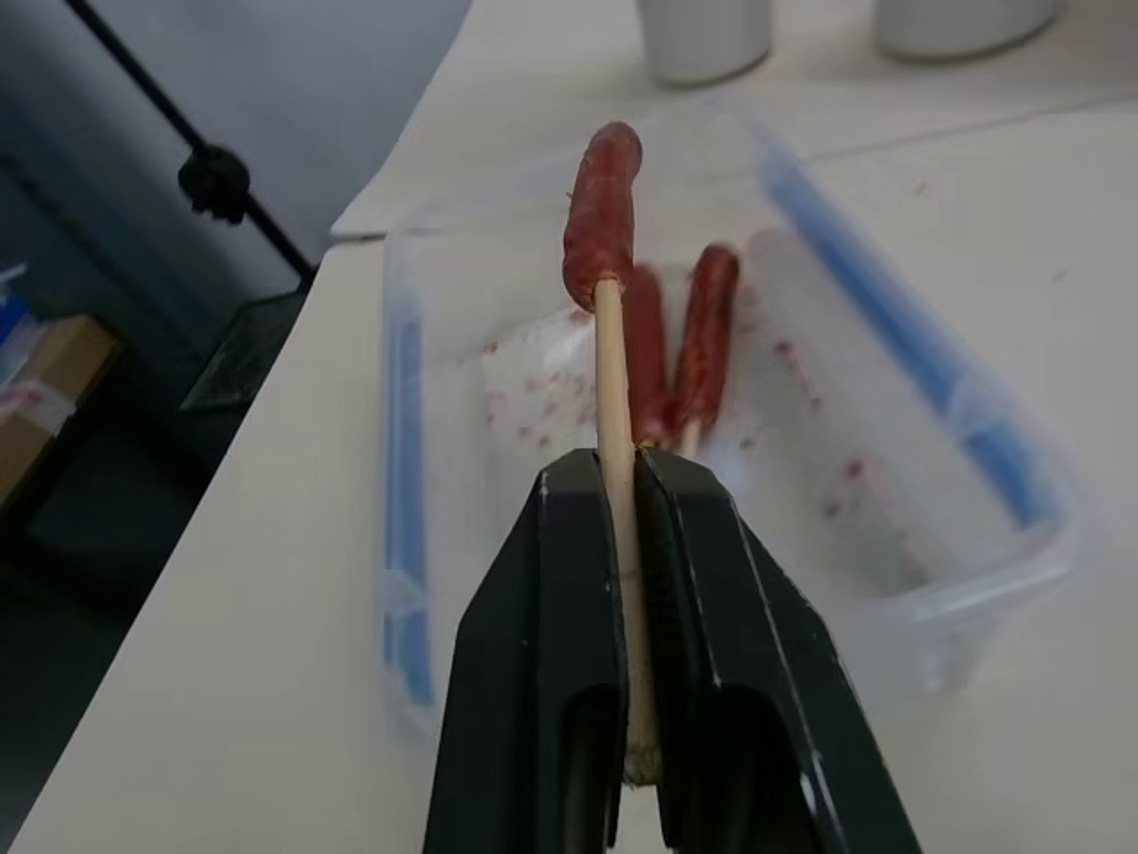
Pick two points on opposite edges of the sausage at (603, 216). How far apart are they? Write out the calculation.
Real size ≈ 1.4 cm
Edge pixels: (569, 214), (634, 219)
Size in pixels = √((634 − 569)² + (219 − 214)²) = 65 px
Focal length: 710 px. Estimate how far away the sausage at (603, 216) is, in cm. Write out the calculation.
Distance = focal length × real size / size in pixels = 710 × 1.4 / 65 = 15.3 cm
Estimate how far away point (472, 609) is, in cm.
6.8
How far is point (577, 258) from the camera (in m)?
0.132
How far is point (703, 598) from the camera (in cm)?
6.5
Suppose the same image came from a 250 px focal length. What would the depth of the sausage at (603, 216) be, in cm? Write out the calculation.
Distance = focal length × real size / size in pixels = 250 × 1.4 / 65 = 5.4 cm
